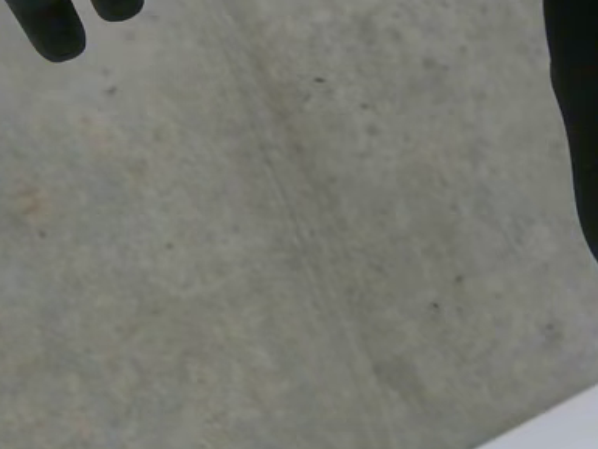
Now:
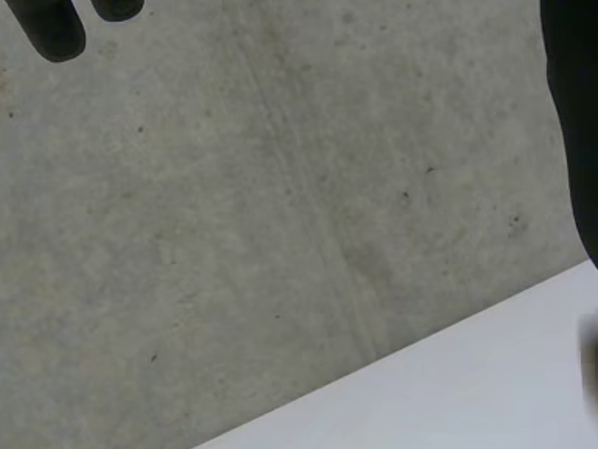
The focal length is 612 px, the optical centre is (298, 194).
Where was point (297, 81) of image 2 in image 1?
[323, 194]
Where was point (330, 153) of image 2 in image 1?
[357, 264]
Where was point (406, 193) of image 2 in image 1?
[435, 304]
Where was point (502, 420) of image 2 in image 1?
out of view
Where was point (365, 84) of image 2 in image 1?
[391, 195]
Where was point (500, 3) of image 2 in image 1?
[522, 111]
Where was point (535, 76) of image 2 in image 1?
[560, 182]
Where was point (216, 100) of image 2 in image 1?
[244, 215]
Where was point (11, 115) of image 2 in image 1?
[43, 235]
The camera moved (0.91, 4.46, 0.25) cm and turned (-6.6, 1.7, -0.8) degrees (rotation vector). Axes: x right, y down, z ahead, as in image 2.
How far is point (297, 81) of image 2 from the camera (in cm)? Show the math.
In image 1: (323, 194)
Lens distortion: small
Without the rotation = (323, 194) rotated by (6.6, -1.7, 0.8) degrees = (305, 123)
Shift in y = 123 - 81 = 42 px
Pixels from centre = 123 - 194 = -71 px
Depth = (focal length · move down - pixels from centre · move ahead) / shift = (612 · 4.46 - (-71) · 0.25) / 42 = (2729.52 - (-17.75)) / 42 = 2747.27 / 42 = 65.4 cm
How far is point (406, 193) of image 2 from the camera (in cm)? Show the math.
In image 1: (435, 304)
Lens distortion: small
Without the rotation = (435, 304) rotated by (6.6, -1.7, 0.8) degrees = (413, 234)
Shift in y = 234 - 193 = 41 px
Pixels from centre = 234 - 194 = 40 px
Depth = (focal length · move down - pixels from centre · move ahead) / shift = (612 · 4.46 - 40 · 0.25) / 41 = (2729.52 - 10) / 41 = 2719.52 / 41 = 66.3 cm
